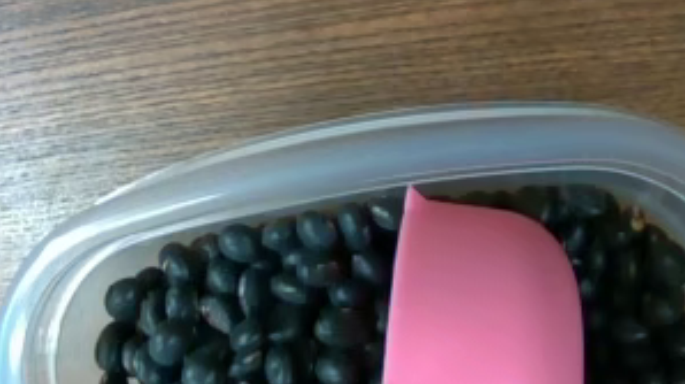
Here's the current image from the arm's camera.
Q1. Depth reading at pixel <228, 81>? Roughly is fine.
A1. around 22 cm

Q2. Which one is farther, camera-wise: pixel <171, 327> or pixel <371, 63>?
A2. pixel <371, 63>

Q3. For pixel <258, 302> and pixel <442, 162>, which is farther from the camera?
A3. pixel <258, 302>

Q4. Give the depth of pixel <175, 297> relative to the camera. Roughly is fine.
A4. around 16 cm

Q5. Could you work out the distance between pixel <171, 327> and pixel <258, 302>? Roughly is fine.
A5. around 2 cm

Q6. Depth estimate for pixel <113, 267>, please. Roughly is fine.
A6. around 16 cm

